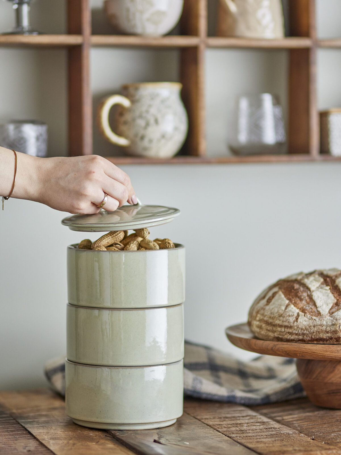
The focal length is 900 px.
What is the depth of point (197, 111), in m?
1.18
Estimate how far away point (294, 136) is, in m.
1.27
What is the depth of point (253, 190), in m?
1.31
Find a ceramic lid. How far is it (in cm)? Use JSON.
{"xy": [122, 219], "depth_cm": 92.8}
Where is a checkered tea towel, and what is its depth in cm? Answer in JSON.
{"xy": [221, 376], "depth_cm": 116.6}
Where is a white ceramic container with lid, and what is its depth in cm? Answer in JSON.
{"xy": [125, 327], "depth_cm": 93.7}
